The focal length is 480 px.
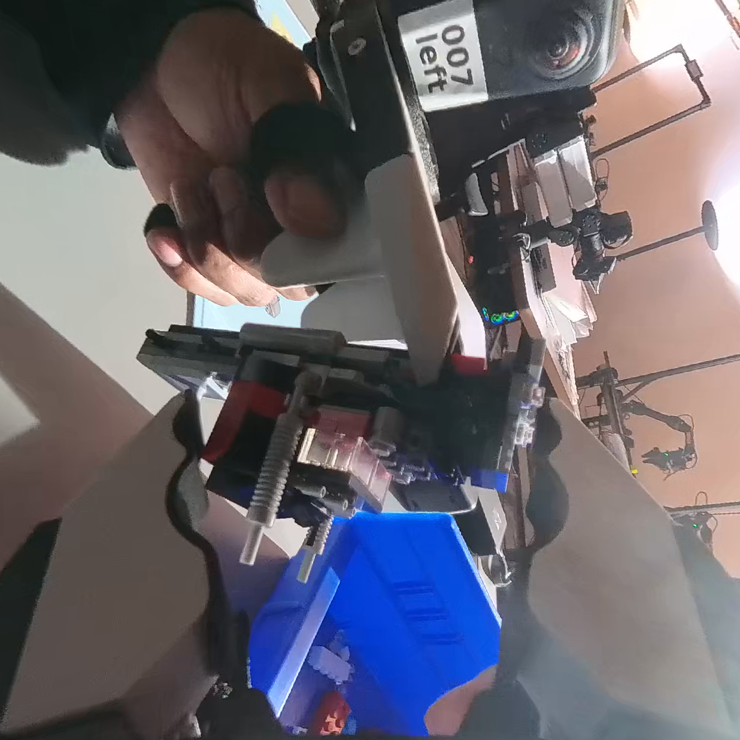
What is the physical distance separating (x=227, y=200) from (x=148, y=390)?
0.313 feet

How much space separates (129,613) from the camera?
66mm

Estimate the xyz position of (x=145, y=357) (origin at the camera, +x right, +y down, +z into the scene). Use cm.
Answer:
(-7.6, -0.2, 16.6)

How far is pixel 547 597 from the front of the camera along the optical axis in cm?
7.0

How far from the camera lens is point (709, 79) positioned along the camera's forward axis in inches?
195.34

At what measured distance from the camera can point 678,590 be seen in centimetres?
7.2

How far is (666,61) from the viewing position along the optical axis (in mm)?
4529

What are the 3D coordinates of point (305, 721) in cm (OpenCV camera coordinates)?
(-3.6, 19.5, 23.9)

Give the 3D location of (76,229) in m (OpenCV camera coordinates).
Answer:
(-0.128, -0.058, 0.224)

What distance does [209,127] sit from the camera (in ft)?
0.64

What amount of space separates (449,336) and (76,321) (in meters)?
0.16

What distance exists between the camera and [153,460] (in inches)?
3.95

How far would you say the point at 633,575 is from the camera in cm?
7.4

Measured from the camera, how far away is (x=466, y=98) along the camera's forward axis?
9.00 inches

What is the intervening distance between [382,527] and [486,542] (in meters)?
0.33
